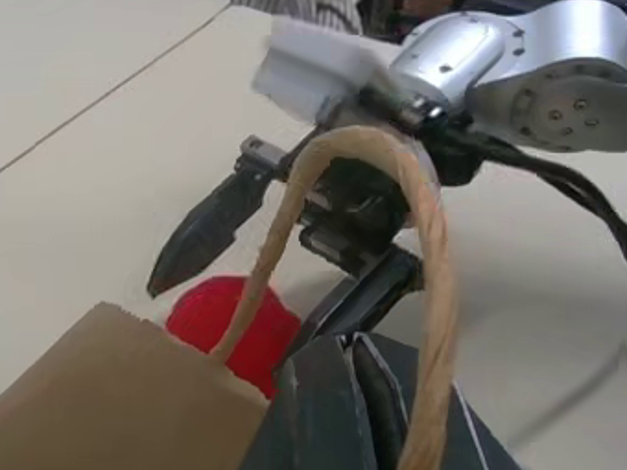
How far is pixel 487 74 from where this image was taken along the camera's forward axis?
1.096ft

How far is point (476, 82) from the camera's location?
33.2 cm

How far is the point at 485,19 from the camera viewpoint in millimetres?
352

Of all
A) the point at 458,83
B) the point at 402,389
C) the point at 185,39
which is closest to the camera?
the point at 402,389

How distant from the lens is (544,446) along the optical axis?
325 millimetres

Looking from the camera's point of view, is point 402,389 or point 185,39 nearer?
point 402,389

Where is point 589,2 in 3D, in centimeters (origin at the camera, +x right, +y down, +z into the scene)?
(12.1, -10.3, 34.2)

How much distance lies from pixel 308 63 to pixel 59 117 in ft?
0.94

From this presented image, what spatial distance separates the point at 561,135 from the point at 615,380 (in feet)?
0.41

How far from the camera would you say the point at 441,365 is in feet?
0.23

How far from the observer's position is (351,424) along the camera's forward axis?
0.225 feet

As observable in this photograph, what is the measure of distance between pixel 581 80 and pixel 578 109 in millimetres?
16

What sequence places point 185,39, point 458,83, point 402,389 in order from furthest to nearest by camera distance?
point 185,39 → point 458,83 → point 402,389

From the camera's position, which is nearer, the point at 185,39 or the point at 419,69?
the point at 419,69

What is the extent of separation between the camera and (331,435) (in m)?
0.07

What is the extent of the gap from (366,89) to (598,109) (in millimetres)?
111

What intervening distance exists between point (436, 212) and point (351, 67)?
217 millimetres

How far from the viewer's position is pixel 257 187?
0.31m

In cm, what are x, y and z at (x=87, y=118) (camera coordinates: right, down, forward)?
(-16.2, -8.2, 51.8)

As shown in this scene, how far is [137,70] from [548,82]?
370 millimetres

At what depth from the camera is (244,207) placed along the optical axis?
30.7 centimetres

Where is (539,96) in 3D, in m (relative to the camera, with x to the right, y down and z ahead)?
(0.098, -0.060, 0.332)
